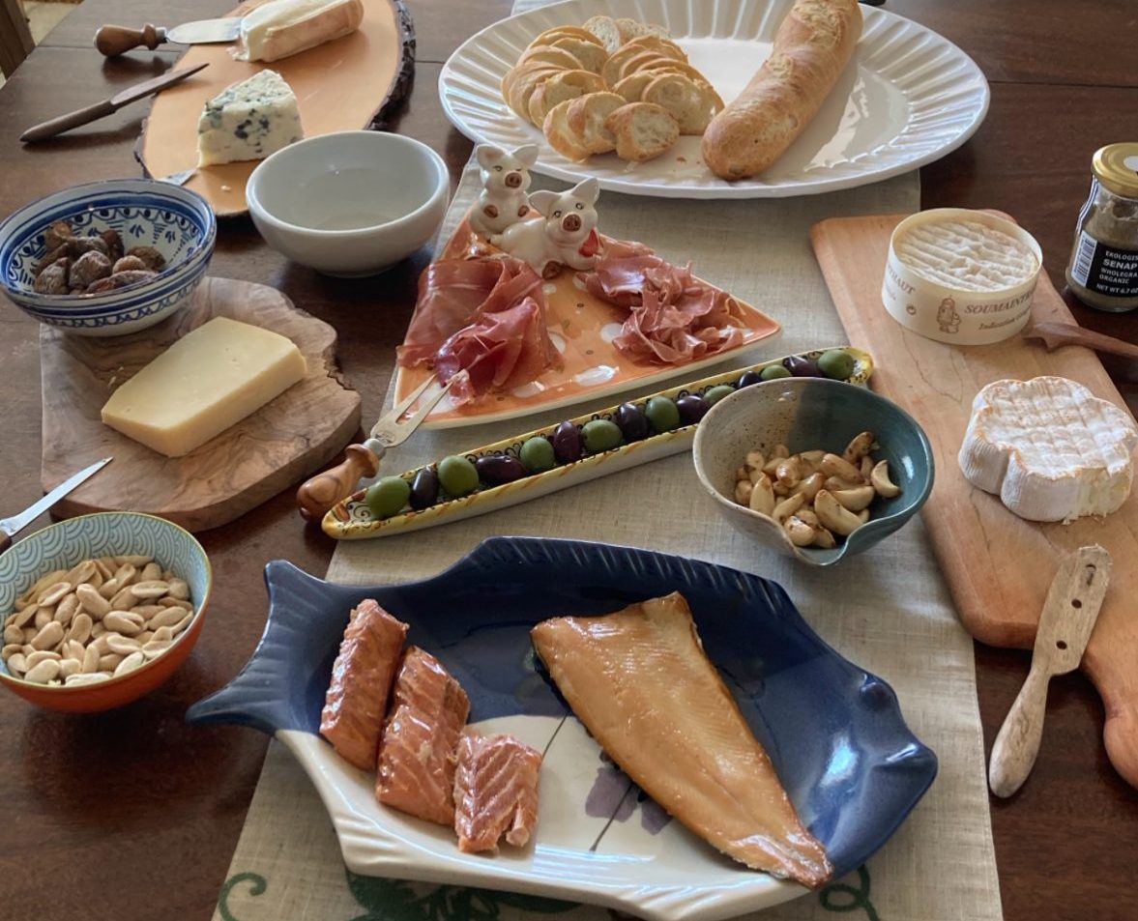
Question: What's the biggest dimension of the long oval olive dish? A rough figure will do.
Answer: 310 mm.

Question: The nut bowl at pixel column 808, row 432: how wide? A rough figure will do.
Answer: 127 mm.

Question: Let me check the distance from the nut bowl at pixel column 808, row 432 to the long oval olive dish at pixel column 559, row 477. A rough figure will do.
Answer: 139 mm.

